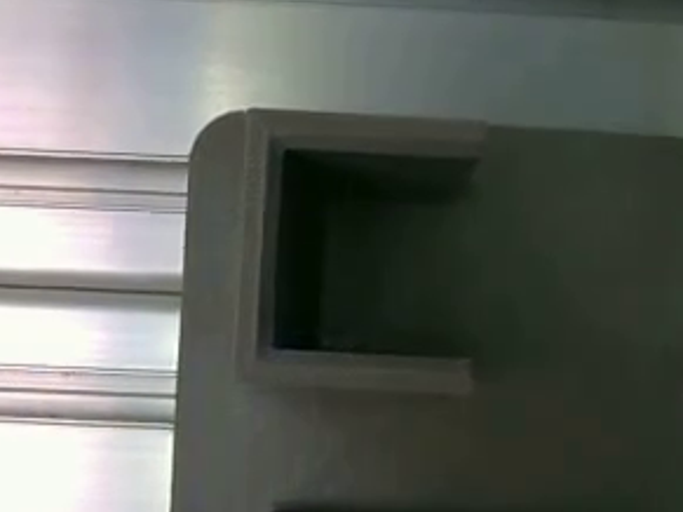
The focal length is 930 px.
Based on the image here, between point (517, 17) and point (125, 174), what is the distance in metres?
0.079

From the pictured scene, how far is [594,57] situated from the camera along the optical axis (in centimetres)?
17.6

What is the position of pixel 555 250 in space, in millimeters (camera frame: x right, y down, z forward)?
(39, -1, 167)

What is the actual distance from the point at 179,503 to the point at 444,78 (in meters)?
0.092

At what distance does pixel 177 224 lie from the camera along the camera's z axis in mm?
174

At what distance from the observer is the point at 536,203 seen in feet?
0.549

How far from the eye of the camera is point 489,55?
0.176m

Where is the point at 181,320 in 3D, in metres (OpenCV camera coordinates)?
(-0.028, 0.012, 0.167)

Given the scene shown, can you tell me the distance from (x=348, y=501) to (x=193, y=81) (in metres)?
0.082

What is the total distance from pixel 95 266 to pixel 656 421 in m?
0.107

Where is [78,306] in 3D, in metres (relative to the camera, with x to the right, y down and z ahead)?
(-0.049, 0.010, 0.174)

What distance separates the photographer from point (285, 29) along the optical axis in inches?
6.96

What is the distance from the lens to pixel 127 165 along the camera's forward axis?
176 mm

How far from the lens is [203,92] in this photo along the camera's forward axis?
176mm

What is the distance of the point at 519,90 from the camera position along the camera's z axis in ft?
0.575

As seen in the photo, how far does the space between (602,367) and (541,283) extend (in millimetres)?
19

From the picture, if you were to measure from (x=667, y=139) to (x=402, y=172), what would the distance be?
0.055m

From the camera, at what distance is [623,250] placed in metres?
0.166
